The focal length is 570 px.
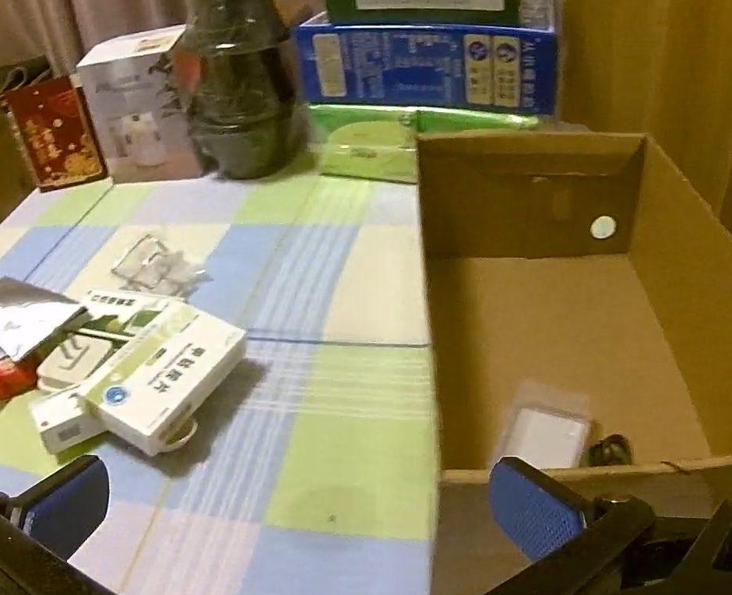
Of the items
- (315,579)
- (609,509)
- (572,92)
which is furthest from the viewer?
(572,92)

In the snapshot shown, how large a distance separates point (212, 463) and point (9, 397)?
21.9 cm

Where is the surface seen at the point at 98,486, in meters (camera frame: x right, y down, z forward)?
(-0.056, 0.040, 0.110)

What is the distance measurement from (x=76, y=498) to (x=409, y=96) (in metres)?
0.578

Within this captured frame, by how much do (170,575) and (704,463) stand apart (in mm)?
306

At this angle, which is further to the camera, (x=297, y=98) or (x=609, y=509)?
(x=297, y=98)

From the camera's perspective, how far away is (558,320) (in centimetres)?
48.3

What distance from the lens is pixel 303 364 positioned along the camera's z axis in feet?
1.532

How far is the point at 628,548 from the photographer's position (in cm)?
7.5

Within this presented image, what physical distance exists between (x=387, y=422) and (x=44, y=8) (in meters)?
1.710

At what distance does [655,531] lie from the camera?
0.080 metres

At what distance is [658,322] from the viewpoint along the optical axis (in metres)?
0.470

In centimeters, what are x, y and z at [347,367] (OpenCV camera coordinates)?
(-1.4, 5.5, 46.2)

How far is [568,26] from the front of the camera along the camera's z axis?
2.307 ft

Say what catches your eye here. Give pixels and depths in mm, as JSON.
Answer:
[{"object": "carton", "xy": [690, 280], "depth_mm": 406}]

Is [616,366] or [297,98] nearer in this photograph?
[616,366]

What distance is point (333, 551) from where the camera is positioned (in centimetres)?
33.5

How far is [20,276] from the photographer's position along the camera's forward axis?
596mm
